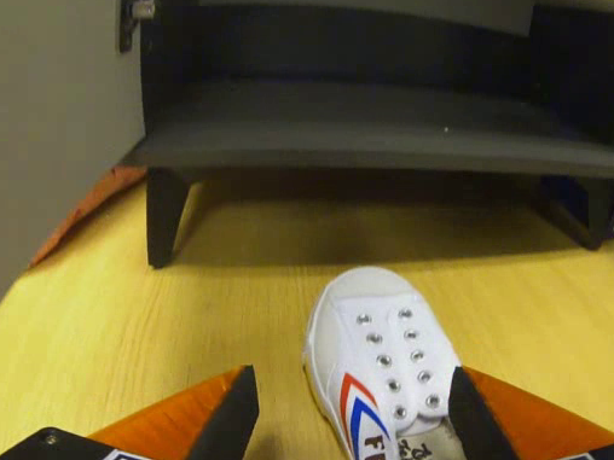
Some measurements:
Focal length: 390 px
**Measure how far the wooden floor located at <163, 318> and the shoe cabinet located at <368, 123> are from each other. Tell me briefly.**
Close to 24.4 cm.

**Which of these two is further from the camera: the surface at <242, 412>, the wooden floor located at <163, 318>? Tell me briefly.**
The wooden floor located at <163, 318>, I'd say.

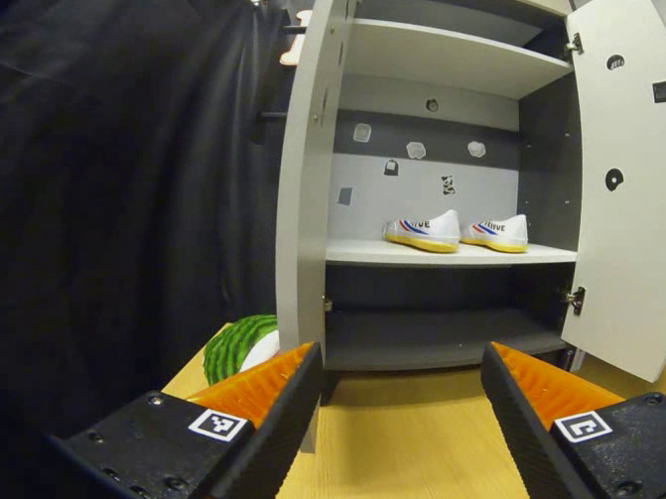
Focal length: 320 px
**Measure how far the surface at <264, 168> and the tall grey shoe cabinet located at <445, 57> are from each other. Tell me briefly.**
Close to 66.2 cm.

**Which of these two is further from the camera: the surface at <228, 308>, the cabinet shelf located at <364, 252>? Tell me briefly.**
The surface at <228, 308>, I'd say.

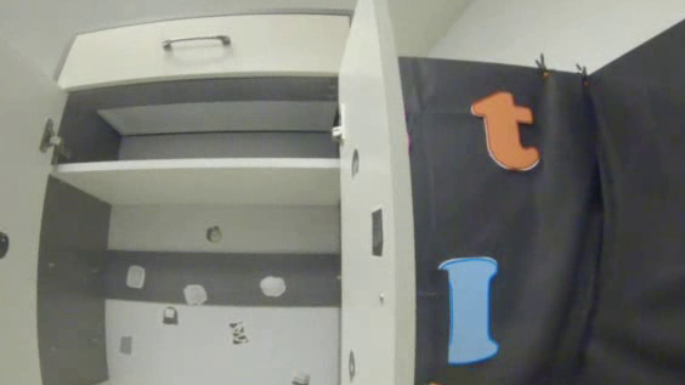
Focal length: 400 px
**Measure how far the surface at <196, 54> and the surface at <64, 367> are from each other. Tell me briefly.**
Close to 65.6 cm.

**Which of these two is further from the camera: the surface at <610, 151>, the surface at <64, 367>? Tell me briefly.**
The surface at <610, 151>, I'd say.

